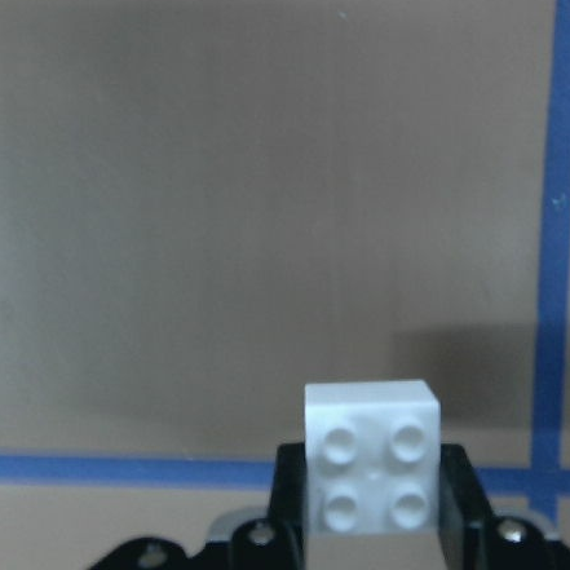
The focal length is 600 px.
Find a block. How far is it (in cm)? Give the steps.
Position in the image: (371, 431)
Edge pixels: (371, 383), (375, 532)
Apparent span = √((375 - 371)² + (532 - 383)²) = 149 px
True span ≈ 3.7 cm
Depth = focal length × true span / apparent span = 600 × 3.7 / 149 = 14.9 cm
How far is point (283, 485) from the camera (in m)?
0.135
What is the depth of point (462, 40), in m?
0.194
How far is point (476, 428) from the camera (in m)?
0.205
